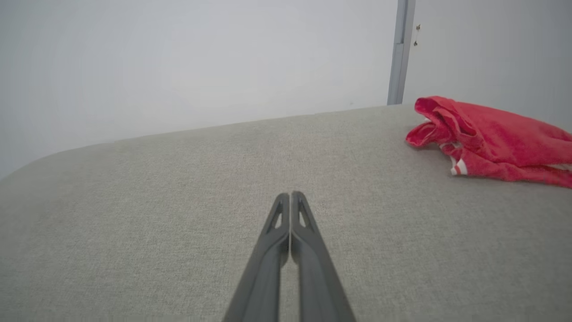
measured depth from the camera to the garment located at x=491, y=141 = 25.2 cm
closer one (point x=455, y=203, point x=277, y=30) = point x=455, y=203
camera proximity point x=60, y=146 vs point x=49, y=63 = point x=49, y=63
